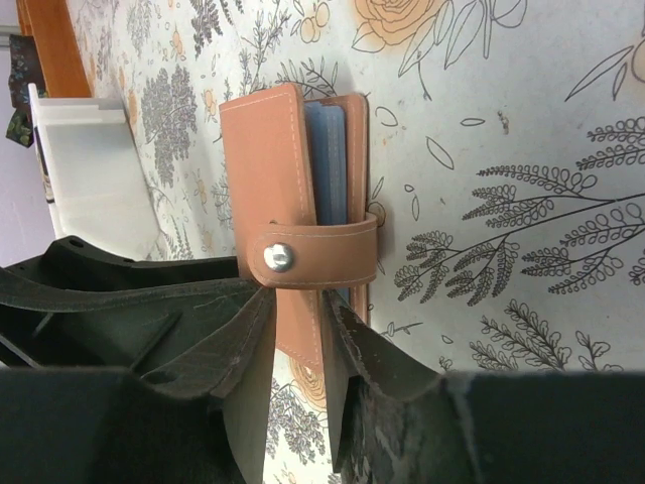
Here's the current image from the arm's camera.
<question>Find the depth of the strap near (321,258). Use centimeters. Roughly is fine. Digits only.</question>
<answer>14</answer>
<question>Estimate depth: pixel (531,412). Use centimeters. Roughly is fine. Digits only.</question>
<answer>3</answer>
<question>Can you estimate how far the card holder near (272,171) is from the strap near (321,258)? Use centimeters. Roughly is fine. Digits only.</question>
<answer>4</answer>
<question>Find the depth of the card holder near (272,171). Use centimeters. Roughly is fine. Digits only.</question>
<answer>16</answer>
<question>How far does the blue credit card near (331,161) lie from the point of view of this shot? Use centimeters. Roughly is fine. Digits only.</question>
<answer>16</answer>
<question>Give the depth of pixel (371,372) relative to the camera. Use centimeters. Roughly is fine. Digits only.</question>
<answer>8</answer>
<question>How far is pixel (564,114) away from the blue credit card near (331,161)? Use centimeters. Roughly is fine. Digits only.</question>
<answer>7</answer>
<question>Let me know the depth of pixel (409,104). Use centimeters. Roughly is fine. Digits only.</question>
<answer>14</answer>
